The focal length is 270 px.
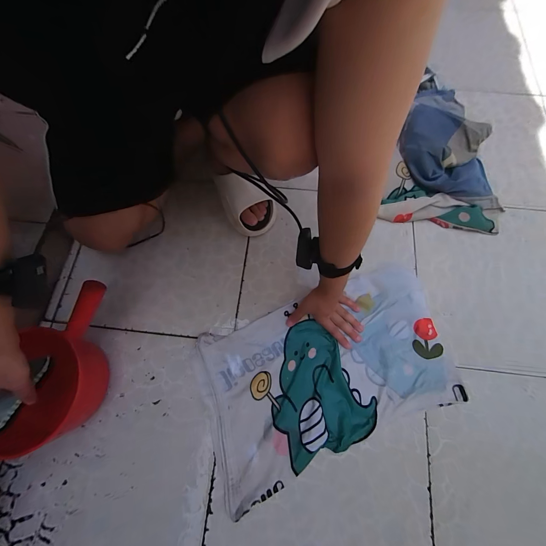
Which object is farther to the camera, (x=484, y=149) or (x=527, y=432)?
(x=484, y=149)

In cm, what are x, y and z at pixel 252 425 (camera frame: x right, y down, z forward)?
(-4.0, 29.6, 51.9)

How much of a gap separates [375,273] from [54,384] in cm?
72.1

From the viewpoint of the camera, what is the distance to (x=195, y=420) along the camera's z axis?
52.5 centimetres

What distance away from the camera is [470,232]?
659 millimetres

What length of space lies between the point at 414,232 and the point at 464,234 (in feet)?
0.419

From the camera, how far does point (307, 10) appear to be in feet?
0.557

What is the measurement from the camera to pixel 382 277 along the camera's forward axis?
0.611 meters

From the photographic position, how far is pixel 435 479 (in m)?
0.492

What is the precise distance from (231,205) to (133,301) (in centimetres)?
31.4

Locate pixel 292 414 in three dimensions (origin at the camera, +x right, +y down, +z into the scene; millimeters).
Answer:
(39, 278, 523)

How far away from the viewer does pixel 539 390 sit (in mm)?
534

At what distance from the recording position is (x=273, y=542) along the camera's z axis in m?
0.466

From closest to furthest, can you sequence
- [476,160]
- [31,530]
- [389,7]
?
[389,7], [31,530], [476,160]

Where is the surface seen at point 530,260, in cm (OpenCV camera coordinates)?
(60.8, -3.0, 63.0)

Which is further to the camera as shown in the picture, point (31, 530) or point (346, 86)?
point (31, 530)

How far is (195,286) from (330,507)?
502 mm

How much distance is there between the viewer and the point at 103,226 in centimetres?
50.2

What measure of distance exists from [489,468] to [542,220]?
59.2 cm

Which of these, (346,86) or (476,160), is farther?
(476,160)

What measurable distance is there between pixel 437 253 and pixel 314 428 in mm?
486

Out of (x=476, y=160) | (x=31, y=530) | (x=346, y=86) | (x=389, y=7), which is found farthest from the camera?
(x=476, y=160)

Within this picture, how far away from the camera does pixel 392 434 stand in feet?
1.683
